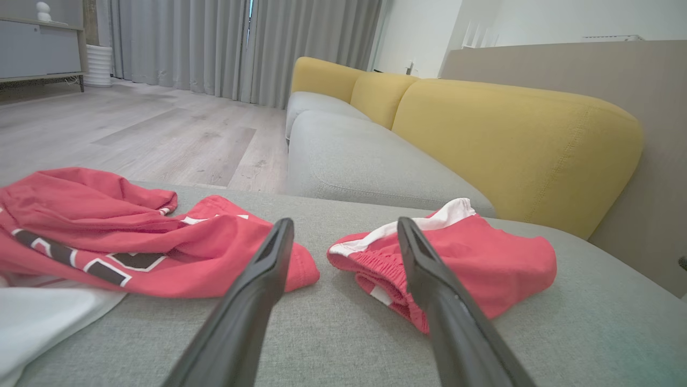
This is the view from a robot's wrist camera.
* **the point at (199, 289) range from camera:** 18.8 cm.
* **farther-by the point at (570, 151) vs the point at (90, 352):** 49.3 cm.
* **the point at (502, 29) camera depth:** 162.3 cm.
* **depth to the point at (106, 178):** 26.0 cm.
* **lens-to-point at (255, 177) distance:** 134.9 cm.
* **direct distance the point at (106, 178)–the point at (199, 289):** 18.0 cm.
* **depth at the point at (173, 59):** 296.8 cm.
